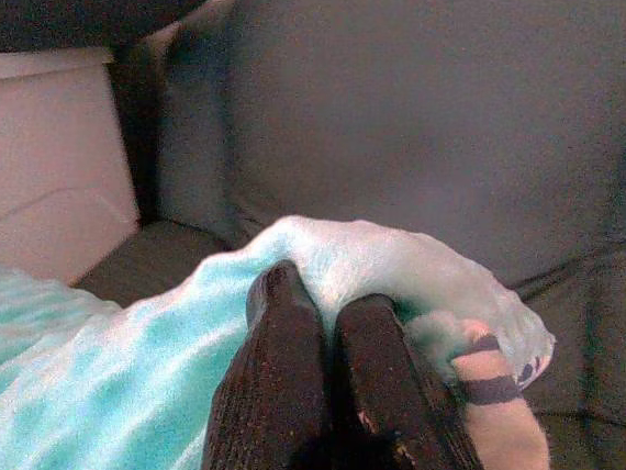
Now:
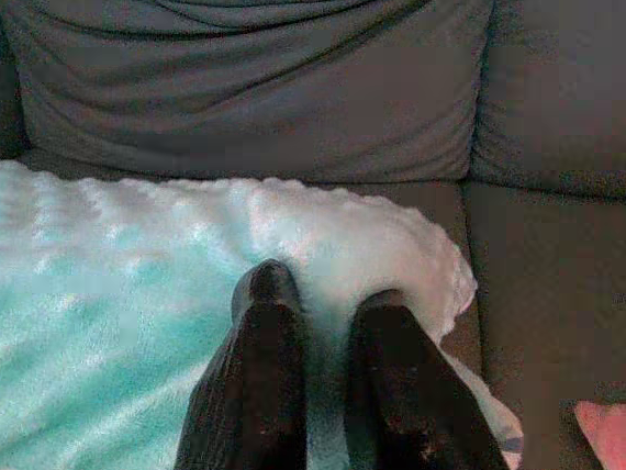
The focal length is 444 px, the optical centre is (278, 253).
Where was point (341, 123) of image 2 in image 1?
hidden
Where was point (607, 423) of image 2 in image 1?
out of view
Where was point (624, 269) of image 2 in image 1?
out of view
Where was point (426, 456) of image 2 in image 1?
on the gripper
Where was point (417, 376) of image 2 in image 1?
on the gripper
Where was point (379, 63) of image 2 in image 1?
hidden
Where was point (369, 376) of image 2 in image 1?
on the gripper
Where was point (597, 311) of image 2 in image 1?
out of view
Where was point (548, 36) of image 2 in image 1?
out of view
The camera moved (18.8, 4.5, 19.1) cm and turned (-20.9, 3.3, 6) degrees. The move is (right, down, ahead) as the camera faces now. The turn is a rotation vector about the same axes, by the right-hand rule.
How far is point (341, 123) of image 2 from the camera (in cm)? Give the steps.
In image 1: hidden, so can't triangulate
Estimated depth ≈ 42.3 cm
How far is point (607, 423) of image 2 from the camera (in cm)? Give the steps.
In image 1: out of view, so can't triangulate
Estimated depth ≈ 25.5 cm
